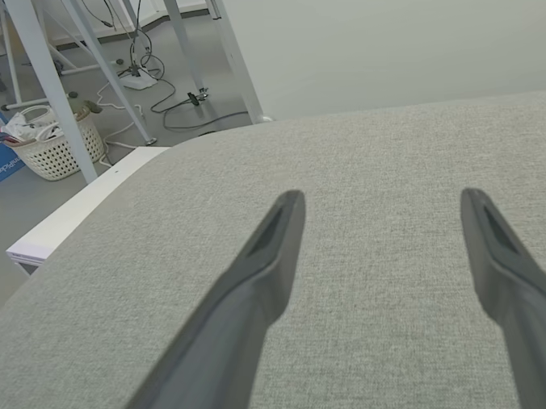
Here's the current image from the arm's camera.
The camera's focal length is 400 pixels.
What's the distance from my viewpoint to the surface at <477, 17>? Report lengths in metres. around 0.491 metres
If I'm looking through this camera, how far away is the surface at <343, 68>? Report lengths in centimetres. around 62.5 centimetres
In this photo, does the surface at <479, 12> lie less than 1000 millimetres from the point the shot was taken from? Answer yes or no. yes
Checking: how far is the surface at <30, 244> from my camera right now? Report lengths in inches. around 31.8 inches
